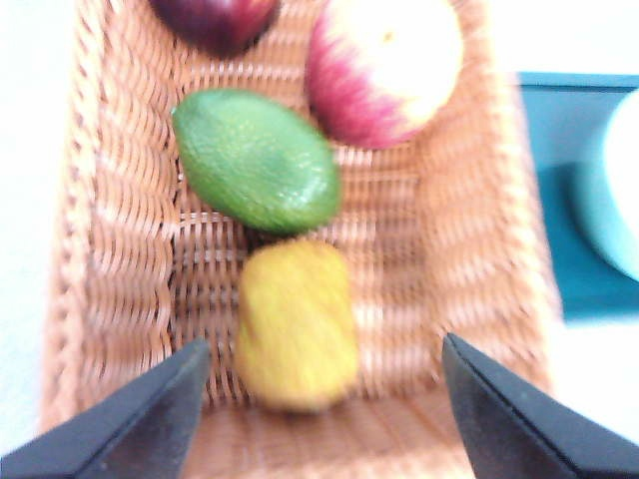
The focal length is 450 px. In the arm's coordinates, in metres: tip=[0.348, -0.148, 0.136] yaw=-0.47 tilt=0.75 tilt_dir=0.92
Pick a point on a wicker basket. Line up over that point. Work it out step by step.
Wicker basket: pixel (437, 230)
Going straight down, the gripper lands at: (305, 371)
Offset right in the image ≈ 0.070 m
Offset up in the image ≈ 0.072 m
Image right, in the arm's axes = (cos(yaw), sin(yaw)) = (cos(-0.47), sin(-0.47)) = (0.892, -0.453)
Image up, in the arm's axes = (-sin(yaw), cos(yaw)) = (0.453, 0.892)
Move = offset right × image right + offset up × image up = 0.070 × (0.892, -0.453) + 0.072 × (0.453, 0.892) = (0.095, 0.033) m
Goal = tip + move = (0.348, -0.148) + (0.095, 0.033) = (0.443, -0.115) m
Distance to move = √(0.095² + 0.033²) = 0.101 m
Lined up already (within 0.02 m)? 0.101 ≥ 0.02, so no
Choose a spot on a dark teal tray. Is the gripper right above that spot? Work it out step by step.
Dark teal tray: pixel (566, 105)
Going straight down, the gripper lands at: (305, 371)
Offset right in the image ≈ 0.172 m
Offset up in the image ≈ 0.171 m
Image right, in the arm's axes = (cos(yaw), sin(yaw)) = (cos(-0.47), sin(-0.47)) = (0.892, -0.453)
Image up, in the arm's axes = (-sin(yaw), cos(yaw)) = (0.453, 0.892)
Move = offset right × image right + offset up × image up = 0.172 × (0.892, -0.453) + 0.171 × (0.453, 0.892) = (0.231, 0.075) m
Goal = tip + move = (0.348, -0.148) + (0.231, 0.075) = (0.579, -0.073) m
Distance to move = √(0.231² + 0.075²) = 0.243 m
Lined up (within 0.02 m)? 0.243 ≥ 0.02, so no
